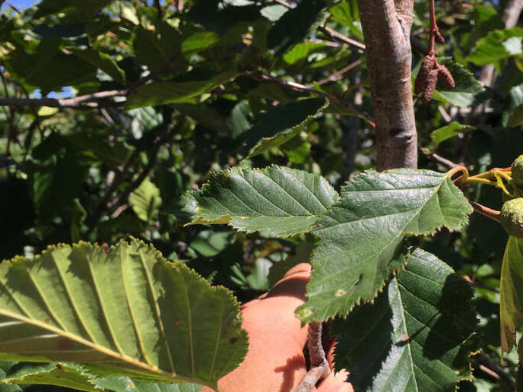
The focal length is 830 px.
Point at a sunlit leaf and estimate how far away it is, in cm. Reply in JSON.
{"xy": [375, 234], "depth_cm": 24.7}
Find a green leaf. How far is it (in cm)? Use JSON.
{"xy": [410, 353], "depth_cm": 27.4}
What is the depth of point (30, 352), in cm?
22.2
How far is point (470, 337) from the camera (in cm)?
27.1
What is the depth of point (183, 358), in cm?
23.6
